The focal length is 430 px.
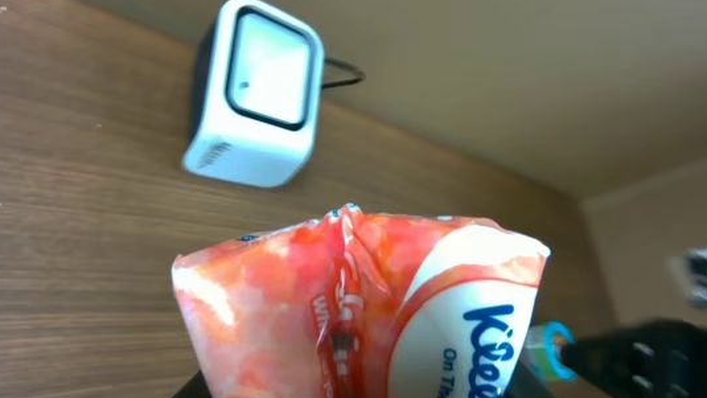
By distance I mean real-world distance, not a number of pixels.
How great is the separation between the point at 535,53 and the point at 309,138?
11.35 inches

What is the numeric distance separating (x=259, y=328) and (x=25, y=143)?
11.18 inches

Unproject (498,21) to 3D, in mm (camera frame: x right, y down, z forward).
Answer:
(144, -175, 416)

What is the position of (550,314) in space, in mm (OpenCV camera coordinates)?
(287, 167, 611)

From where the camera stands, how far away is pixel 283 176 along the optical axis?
1.179 ft

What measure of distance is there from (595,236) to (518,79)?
0.500 meters

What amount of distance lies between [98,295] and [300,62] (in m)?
0.216

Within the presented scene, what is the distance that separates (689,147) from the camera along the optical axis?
702mm

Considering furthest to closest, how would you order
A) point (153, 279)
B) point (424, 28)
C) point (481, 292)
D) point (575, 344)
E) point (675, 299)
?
point (675, 299) → point (424, 28) → point (575, 344) → point (153, 279) → point (481, 292)

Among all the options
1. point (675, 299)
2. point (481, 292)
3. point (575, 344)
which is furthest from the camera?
point (675, 299)

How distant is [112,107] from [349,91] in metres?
0.250

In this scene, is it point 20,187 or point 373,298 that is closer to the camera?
point 373,298

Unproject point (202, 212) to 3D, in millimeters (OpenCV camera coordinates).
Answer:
(-114, 10, 330)

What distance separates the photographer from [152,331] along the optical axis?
27.8 cm

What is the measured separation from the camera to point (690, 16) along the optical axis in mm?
432

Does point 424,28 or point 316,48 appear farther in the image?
point 424,28

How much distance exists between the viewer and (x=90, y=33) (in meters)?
0.325

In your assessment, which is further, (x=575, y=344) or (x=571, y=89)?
(x=571, y=89)

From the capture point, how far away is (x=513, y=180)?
696mm

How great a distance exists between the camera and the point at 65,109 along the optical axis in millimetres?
294

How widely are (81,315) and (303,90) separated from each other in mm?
214

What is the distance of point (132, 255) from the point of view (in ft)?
0.942

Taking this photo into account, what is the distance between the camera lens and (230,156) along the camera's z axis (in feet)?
1.051
